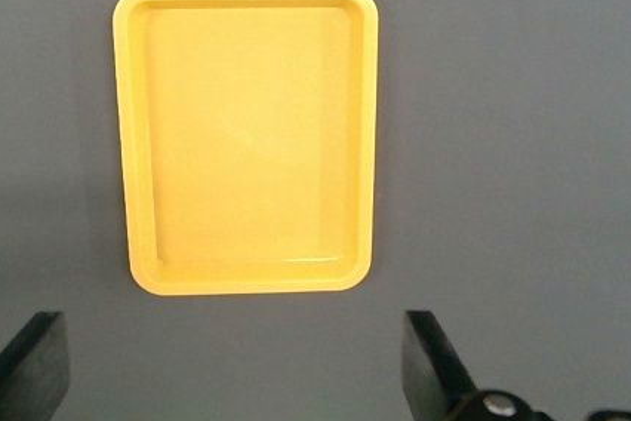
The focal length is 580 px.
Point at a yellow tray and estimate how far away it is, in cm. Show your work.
Location: (246, 82)
Edge pixels: (122, 140), (374, 140)
Apparent size = 374 - 122 = 252 px
Actual size: about 26.4 cm
Depth = focal length * actual size / apparent size = 580 * 26.4 / 252 = 60.8 cm
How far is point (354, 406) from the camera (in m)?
0.708
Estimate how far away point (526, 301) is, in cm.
68.4
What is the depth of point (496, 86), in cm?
62.5
